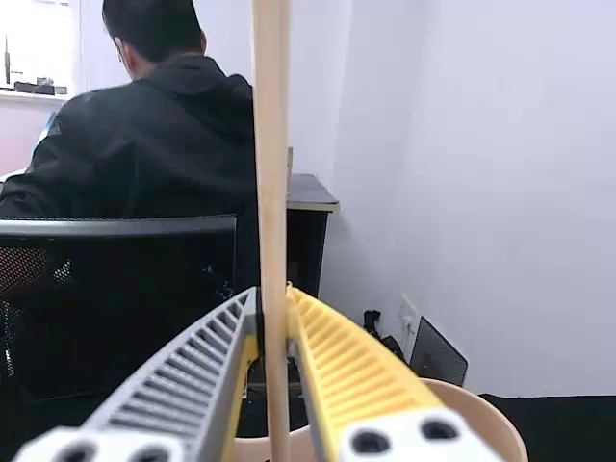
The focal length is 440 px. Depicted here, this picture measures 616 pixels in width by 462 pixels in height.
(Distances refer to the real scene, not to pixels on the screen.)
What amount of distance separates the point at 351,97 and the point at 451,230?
994mm

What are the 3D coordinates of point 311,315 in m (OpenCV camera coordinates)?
(0.004, 0.024, 0.115)

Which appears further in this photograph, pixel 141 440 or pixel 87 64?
pixel 87 64

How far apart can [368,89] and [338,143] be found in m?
0.359

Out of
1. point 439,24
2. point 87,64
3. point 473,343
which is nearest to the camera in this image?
point 473,343

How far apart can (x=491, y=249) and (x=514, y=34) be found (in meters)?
0.594

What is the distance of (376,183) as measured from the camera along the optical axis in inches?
76.05

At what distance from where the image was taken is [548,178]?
107.2 centimetres

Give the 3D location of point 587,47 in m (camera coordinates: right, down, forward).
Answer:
(0.650, -0.398, 0.978)

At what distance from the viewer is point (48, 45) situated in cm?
270.6

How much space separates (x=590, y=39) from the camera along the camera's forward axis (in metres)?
0.971

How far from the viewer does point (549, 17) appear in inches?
42.69

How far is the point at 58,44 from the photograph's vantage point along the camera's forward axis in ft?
8.938

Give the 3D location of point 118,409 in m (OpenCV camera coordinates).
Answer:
(-0.033, 0.034, 0.081)

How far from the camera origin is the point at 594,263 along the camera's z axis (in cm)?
94.0

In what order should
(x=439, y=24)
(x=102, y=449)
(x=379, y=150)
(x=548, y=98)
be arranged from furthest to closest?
(x=379, y=150) → (x=439, y=24) → (x=548, y=98) → (x=102, y=449)

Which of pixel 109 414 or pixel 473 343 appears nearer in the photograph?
pixel 109 414

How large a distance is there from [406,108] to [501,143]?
0.568 metres

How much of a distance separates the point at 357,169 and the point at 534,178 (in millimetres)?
1036

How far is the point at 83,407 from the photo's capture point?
43.7cm

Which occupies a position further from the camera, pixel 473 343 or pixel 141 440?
pixel 473 343

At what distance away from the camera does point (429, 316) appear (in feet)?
5.031

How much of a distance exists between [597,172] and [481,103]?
0.459 metres
